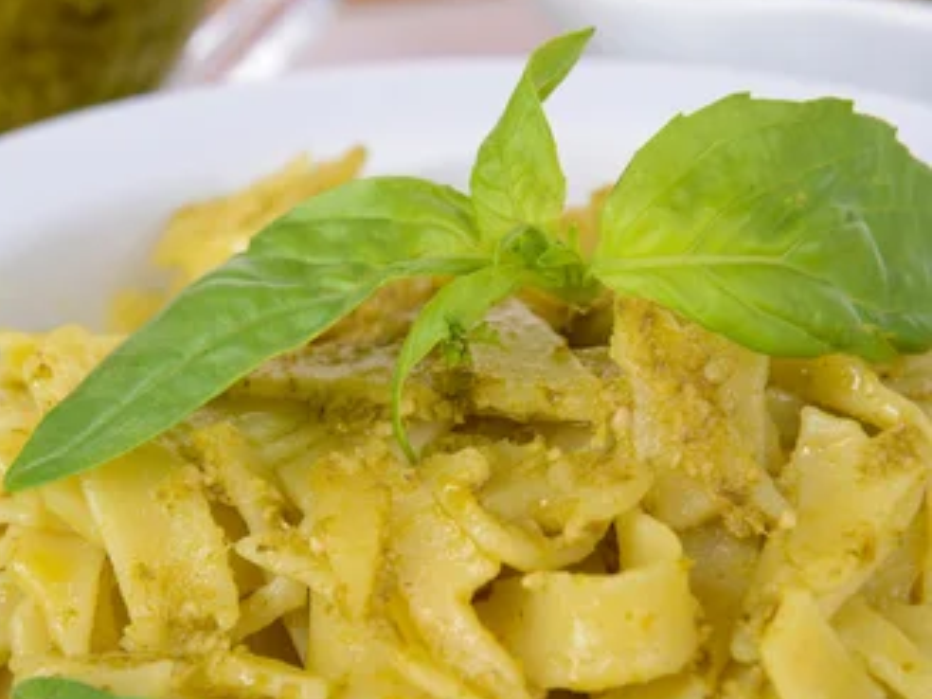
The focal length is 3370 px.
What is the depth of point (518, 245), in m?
0.392
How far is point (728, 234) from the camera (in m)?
0.383
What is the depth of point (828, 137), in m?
0.383
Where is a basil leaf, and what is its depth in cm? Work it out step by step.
Location: (251, 316)
Opposite edges: (7, 475), (456, 191)
Size in the image = sqrt((456 - 7)^2 + (475 - 191)^2) = 531 px
Physical size: about 6.1 cm
Distance from the camera = focal length * physical size / size in the image = 3370 * 6.1 / 531 = 38.7 cm
